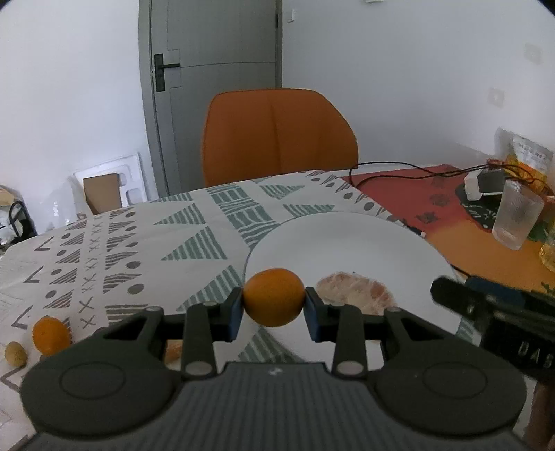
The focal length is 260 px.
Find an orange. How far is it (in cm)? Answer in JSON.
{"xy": [273, 297], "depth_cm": 13.2}
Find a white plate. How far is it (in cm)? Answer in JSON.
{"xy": [347, 243], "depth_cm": 28.4}
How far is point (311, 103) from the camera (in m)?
0.718
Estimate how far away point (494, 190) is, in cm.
40.0
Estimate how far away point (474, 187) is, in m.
0.424
